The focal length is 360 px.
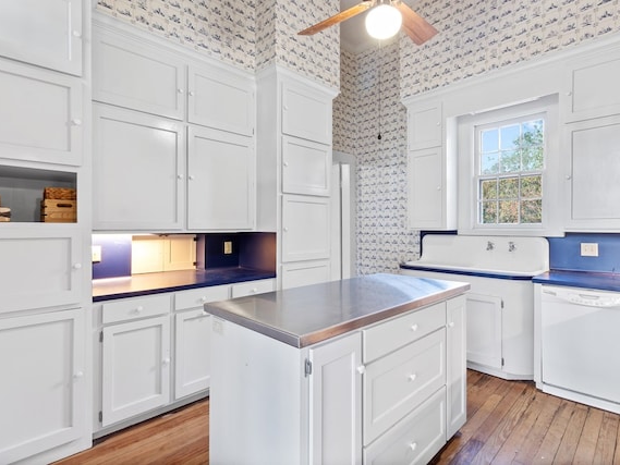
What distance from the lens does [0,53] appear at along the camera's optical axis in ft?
5.84

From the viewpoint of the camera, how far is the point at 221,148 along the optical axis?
291cm

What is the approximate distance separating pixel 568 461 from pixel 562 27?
3.03m

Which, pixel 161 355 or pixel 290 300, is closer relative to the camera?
pixel 290 300

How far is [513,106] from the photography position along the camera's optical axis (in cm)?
322

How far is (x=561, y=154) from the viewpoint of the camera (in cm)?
280

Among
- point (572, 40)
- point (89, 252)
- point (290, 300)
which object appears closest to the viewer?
point (290, 300)

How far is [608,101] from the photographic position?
2.56 metres

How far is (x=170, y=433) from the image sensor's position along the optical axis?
2209 millimetres

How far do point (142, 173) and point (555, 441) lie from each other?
121 inches

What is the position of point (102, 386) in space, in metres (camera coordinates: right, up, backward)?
(-1.20, -0.89, -2.13)

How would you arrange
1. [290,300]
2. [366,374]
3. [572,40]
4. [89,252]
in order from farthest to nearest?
[572,40] > [89,252] > [290,300] > [366,374]

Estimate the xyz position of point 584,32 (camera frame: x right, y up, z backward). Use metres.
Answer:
(2.09, 1.52, -2.64)

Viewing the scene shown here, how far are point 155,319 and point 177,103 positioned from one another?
1.52m

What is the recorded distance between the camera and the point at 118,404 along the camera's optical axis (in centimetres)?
218

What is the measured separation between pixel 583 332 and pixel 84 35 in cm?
364

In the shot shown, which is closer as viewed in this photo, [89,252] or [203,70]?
[89,252]

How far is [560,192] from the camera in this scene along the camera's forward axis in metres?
2.91

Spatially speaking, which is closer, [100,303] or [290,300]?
[290,300]

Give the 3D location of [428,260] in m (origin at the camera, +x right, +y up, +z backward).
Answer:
(1.26, -0.30, -3.74)

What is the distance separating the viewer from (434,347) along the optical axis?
72.0 inches

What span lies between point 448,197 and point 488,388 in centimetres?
173

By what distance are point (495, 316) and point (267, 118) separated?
2509 millimetres
